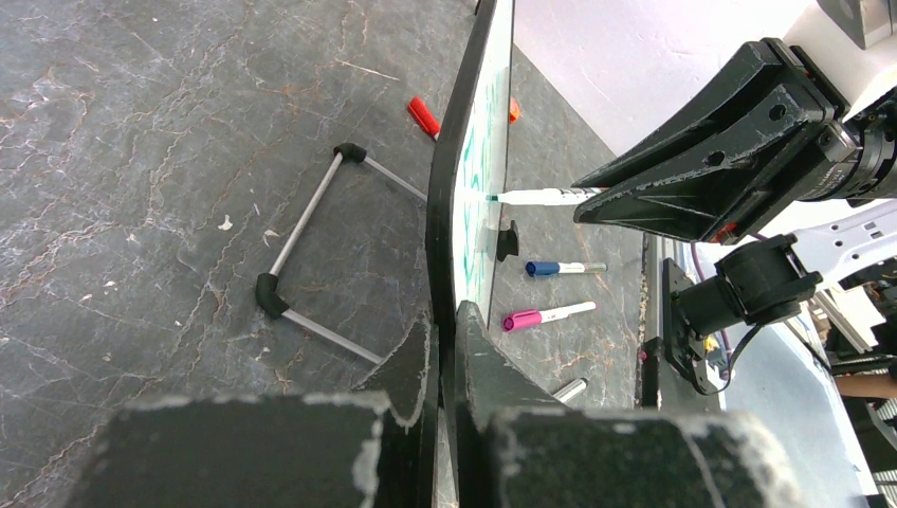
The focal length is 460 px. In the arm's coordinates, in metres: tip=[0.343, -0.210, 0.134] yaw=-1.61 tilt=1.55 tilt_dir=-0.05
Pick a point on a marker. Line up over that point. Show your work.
Marker: pixel (545, 196)
Going straight down, the gripper lands at: (306, 420)
Error right in the picture ≈ 0.078 m
Error up in the picture ≈ 0.114 m
Picture right, in the arm's axes = (cos(yaw), sin(yaw)) = (cos(-1.61), sin(-1.61)) = (-0.039, -0.999)
Picture up, in the arm's axes = (-sin(yaw), cos(yaw)) = (0.999, -0.039)
Move = error right * picture right + error up * picture up = 0.078 * (-0.039, -0.999) + 0.114 * (0.999, -0.039) = (0.111, -0.082) m
Goal = tip + move = (0.343, -0.210) + (0.111, -0.082) = (0.454, -0.292) m
Distance to move = sqrt(0.111^2 + (-0.082)^2) = 0.138 m
Lined up already (within 0.02 m)? 0.138 >= 0.02, so no
